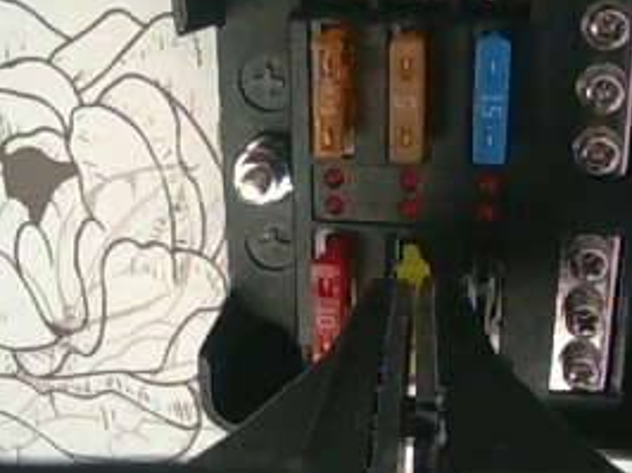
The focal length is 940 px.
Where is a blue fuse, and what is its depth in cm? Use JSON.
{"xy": [493, 51], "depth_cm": 14.0}
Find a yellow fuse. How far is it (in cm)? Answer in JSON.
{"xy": [407, 51], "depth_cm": 14.4}
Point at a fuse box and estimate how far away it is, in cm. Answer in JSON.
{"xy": [476, 105], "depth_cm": 14.3}
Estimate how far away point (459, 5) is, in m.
0.147
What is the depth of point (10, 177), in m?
0.187
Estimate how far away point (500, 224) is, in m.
0.154
